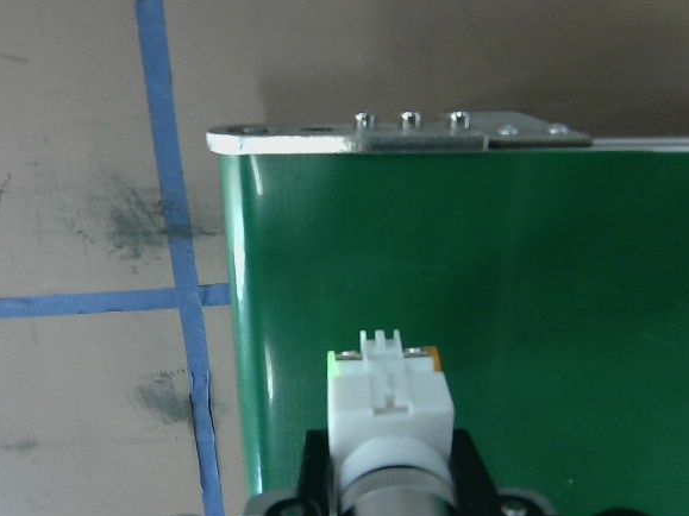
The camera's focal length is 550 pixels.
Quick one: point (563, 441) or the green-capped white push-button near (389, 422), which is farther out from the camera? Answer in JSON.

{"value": "point (563, 441)"}

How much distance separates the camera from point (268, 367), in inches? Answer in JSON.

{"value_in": 7.3}

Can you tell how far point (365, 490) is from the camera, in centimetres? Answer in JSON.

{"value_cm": 12.2}

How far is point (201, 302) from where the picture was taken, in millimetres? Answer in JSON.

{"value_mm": 249}

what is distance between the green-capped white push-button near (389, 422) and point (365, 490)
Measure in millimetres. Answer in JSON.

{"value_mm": 17}

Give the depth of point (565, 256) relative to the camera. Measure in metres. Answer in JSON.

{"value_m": 0.176}

